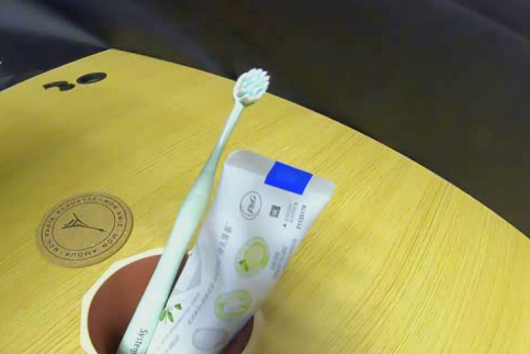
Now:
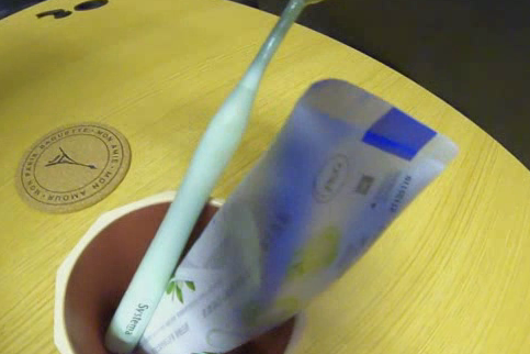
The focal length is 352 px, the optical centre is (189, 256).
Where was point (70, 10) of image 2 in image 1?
[73, 83]
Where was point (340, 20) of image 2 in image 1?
[309, 92]
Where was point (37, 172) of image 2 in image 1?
[55, 233]
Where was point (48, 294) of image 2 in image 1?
[67, 328]
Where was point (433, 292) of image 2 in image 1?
[393, 318]
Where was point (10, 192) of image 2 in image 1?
[32, 249]
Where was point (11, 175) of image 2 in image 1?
[32, 234]
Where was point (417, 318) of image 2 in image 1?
[379, 340]
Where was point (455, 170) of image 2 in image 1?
[411, 214]
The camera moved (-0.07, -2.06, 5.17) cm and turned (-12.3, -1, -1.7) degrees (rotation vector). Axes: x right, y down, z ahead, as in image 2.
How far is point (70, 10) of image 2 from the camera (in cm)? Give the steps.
Match in image 1: (73, 83)
Lens distortion: too large to triangulate
Depth ≈ 41.3 cm
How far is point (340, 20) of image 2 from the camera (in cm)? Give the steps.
Match in image 1: (309, 92)
Lens distortion: too large to triangulate
Depth ≈ 30.0 cm
